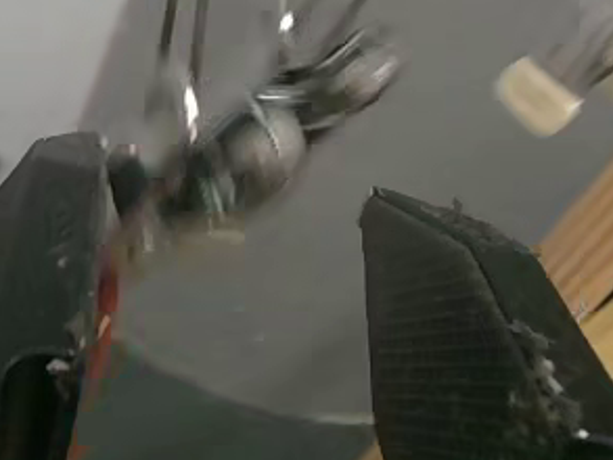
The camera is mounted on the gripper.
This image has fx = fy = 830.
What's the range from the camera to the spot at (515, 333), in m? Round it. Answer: about 0.08 m
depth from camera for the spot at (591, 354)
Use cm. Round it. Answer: about 8 cm
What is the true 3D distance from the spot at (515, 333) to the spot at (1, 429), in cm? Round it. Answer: about 4 cm
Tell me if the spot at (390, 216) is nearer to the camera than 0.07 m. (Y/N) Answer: N
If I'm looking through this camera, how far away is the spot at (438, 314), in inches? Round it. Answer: about 3 in
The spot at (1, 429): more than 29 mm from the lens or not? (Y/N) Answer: Y
